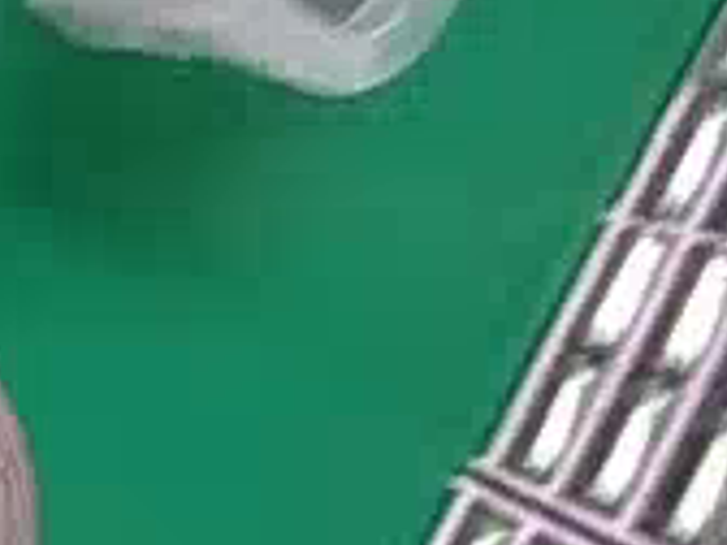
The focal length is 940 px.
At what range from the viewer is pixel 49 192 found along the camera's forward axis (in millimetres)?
336

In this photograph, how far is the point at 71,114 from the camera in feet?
1.10

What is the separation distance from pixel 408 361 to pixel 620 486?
12.1 centimetres

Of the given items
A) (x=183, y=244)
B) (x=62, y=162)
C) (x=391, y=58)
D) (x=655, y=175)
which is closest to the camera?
(x=391, y=58)

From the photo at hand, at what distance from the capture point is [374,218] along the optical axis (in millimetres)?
449

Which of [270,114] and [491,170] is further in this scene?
[491,170]

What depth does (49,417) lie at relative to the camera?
14.02 inches

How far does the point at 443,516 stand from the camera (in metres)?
0.53

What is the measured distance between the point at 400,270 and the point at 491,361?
0.311 feet

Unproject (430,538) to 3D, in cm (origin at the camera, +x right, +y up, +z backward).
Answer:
(3.6, -15.0, -53.0)

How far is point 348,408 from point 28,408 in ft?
0.56

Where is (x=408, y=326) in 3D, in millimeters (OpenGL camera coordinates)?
(21, -28, -483)

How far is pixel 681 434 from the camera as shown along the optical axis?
1.572ft

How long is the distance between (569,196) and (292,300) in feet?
0.63

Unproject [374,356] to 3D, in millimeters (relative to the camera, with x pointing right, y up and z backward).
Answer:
(4, -42, -470)

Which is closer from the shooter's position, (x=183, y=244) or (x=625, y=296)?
(x=183, y=244)

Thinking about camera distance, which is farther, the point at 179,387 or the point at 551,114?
the point at 551,114

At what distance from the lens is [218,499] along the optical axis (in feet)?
1.39

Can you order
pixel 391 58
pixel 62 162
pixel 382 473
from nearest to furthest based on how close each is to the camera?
pixel 391 58
pixel 62 162
pixel 382 473

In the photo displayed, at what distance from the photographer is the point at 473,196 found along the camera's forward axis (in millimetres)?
491

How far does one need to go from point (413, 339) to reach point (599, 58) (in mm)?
185

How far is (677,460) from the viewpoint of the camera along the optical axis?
47.4 cm

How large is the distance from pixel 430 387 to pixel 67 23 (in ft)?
0.91
